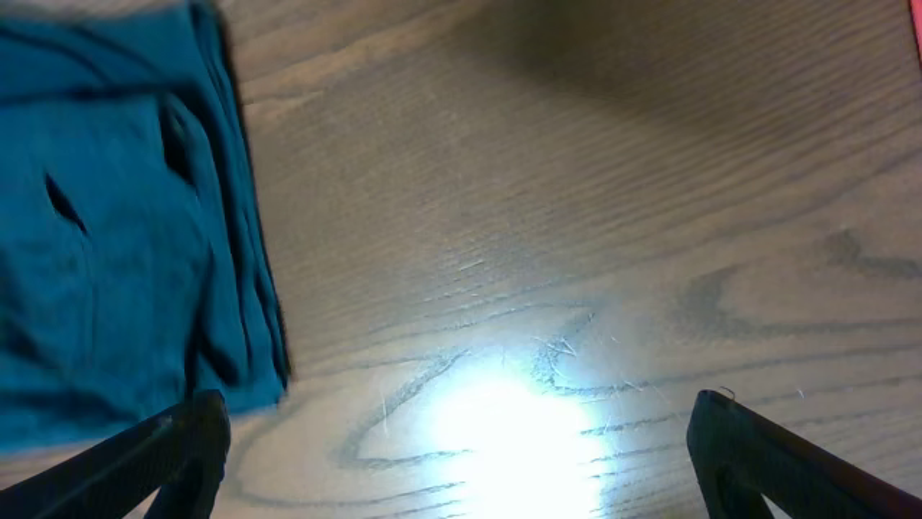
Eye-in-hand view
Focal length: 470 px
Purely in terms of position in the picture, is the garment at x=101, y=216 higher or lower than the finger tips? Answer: higher
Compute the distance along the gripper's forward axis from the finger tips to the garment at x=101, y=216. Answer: 23.7 centimetres
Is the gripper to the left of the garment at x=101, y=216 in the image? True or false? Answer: false
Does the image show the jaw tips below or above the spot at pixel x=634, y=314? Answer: below
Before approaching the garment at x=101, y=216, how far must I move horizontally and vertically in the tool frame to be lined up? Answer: left by 25.4 centimetres, down by 3.9 centimetres
